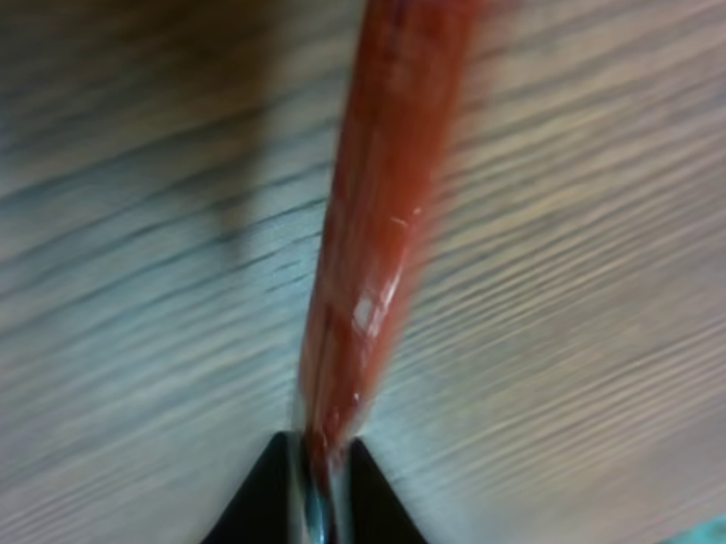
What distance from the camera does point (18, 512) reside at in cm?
14.9

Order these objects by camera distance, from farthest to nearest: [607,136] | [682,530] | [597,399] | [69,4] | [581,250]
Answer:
1. [682,530]
2. [597,399]
3. [581,250]
4. [607,136]
5. [69,4]

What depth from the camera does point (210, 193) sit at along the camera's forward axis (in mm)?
110

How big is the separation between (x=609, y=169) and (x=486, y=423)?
0.355ft

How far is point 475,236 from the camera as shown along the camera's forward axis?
0.146 meters

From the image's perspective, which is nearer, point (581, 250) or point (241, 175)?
point (241, 175)

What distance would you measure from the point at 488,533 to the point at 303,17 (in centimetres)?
26.8

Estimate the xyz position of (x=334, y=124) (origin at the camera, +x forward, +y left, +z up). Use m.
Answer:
(0.111, 0.006, 0.031)

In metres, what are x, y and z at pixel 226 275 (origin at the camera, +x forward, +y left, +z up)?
(0.124, 0.033, -0.001)

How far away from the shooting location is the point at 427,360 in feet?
0.565

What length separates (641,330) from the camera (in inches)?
8.17

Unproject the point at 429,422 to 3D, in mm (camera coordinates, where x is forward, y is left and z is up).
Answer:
(195, -24, -55)

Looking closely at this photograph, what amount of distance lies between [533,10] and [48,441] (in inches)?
6.23

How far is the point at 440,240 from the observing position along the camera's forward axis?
14.2 cm

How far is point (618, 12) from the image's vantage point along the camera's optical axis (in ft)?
0.393

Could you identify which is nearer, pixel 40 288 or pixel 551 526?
pixel 40 288

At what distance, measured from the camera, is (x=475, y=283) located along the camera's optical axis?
15.8 centimetres

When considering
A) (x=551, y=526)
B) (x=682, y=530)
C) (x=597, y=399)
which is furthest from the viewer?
(x=682, y=530)

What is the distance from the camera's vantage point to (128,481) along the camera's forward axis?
0.157m

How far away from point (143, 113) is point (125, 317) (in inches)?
1.98

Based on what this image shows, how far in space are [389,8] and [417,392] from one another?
0.122 meters

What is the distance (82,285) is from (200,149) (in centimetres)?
4.1

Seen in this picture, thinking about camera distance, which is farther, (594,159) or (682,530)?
(682,530)
